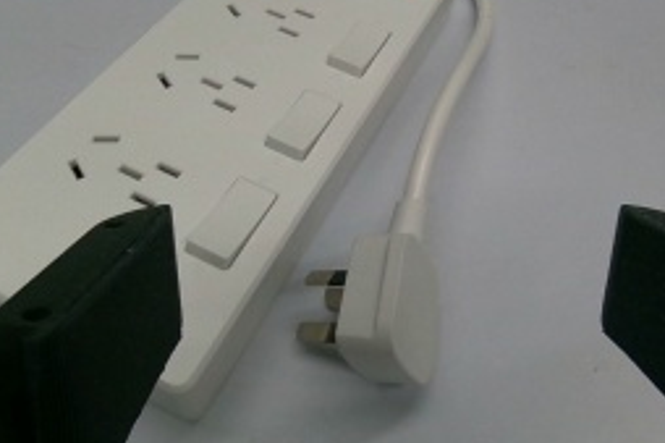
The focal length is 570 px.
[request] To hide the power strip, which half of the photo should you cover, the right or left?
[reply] Left.
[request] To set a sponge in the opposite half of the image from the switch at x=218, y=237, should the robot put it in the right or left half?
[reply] Right.
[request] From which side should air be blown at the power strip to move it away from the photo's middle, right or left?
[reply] Right.
